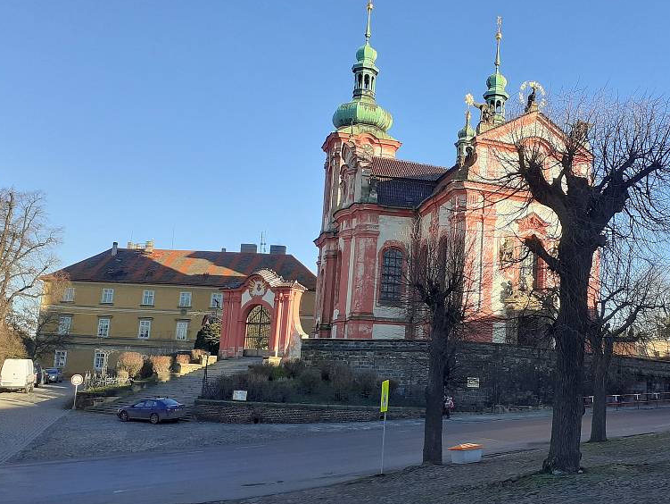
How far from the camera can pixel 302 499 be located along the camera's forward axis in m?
12.8

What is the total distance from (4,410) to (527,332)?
24.2 metres

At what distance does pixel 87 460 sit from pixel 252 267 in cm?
4549

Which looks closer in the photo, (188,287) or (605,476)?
(605,476)

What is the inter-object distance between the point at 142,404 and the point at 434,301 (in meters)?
15.5

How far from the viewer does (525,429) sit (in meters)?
24.8

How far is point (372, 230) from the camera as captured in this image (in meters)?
42.1

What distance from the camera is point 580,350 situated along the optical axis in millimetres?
13823

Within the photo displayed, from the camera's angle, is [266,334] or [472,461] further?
[266,334]

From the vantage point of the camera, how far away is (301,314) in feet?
195

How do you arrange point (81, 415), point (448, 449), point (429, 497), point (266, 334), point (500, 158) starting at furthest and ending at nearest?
1. point (266, 334)
2. point (81, 415)
3. point (448, 449)
4. point (500, 158)
5. point (429, 497)

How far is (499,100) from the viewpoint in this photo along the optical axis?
54590 millimetres

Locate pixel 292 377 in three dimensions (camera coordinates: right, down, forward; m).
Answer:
(-1.98, 5.80, 32.87)

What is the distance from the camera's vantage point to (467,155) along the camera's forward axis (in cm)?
3777

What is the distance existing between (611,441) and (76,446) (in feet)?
53.2

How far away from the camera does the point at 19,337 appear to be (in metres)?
51.7

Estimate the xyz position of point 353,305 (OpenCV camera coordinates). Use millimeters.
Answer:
(1091, 3086, 41268)

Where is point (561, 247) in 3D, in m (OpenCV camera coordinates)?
(4.45, -0.08, 13.95)

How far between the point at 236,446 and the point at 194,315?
130 feet

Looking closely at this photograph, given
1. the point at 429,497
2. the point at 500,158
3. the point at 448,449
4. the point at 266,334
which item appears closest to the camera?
the point at 429,497

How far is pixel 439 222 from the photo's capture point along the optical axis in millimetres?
38253

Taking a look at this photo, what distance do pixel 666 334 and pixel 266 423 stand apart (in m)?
17.4

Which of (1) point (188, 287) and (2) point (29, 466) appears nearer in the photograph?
(2) point (29, 466)
